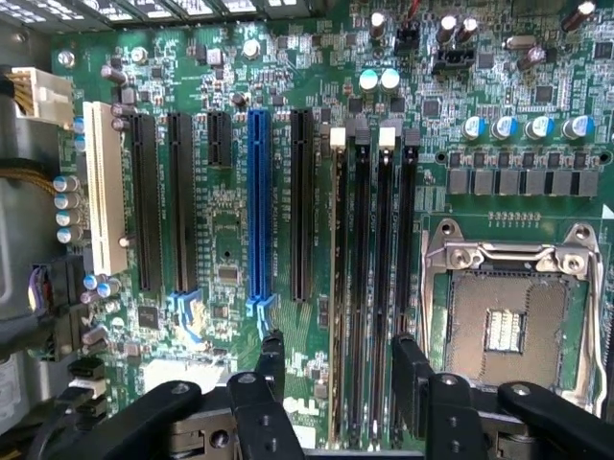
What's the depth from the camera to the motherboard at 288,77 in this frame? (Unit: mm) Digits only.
177
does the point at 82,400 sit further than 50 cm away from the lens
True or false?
false
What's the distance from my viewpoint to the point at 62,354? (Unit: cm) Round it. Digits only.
20
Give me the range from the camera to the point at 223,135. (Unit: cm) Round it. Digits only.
18
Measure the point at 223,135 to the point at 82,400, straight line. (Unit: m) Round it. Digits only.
0.17
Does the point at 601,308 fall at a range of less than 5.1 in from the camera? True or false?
false
